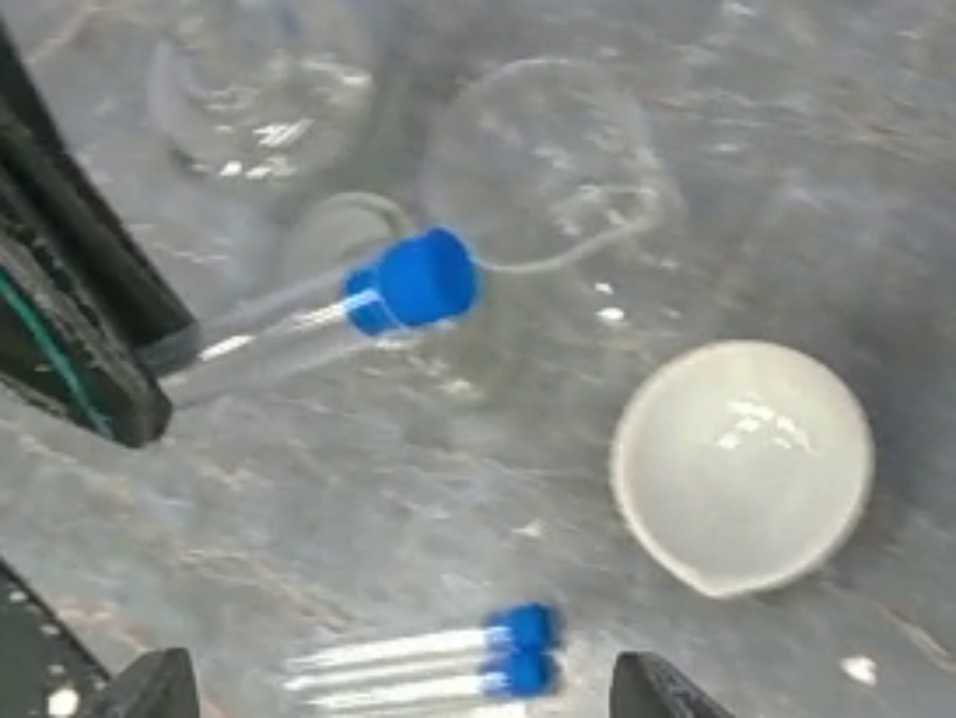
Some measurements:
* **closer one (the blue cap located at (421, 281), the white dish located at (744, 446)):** The blue cap.
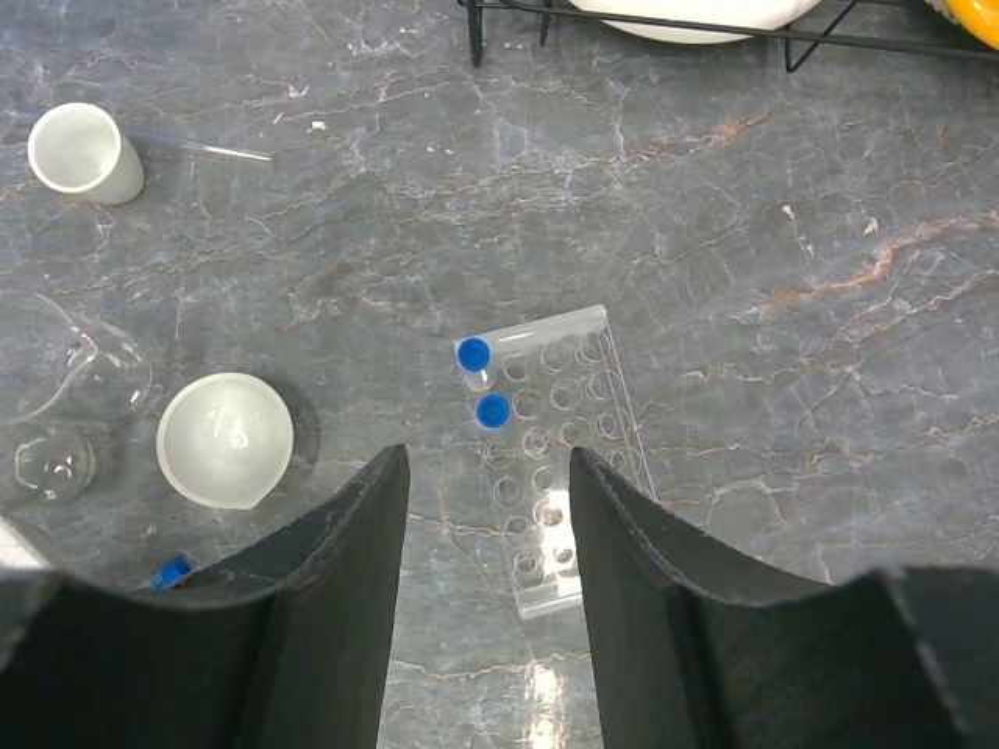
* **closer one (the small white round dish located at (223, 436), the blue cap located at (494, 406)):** The blue cap.
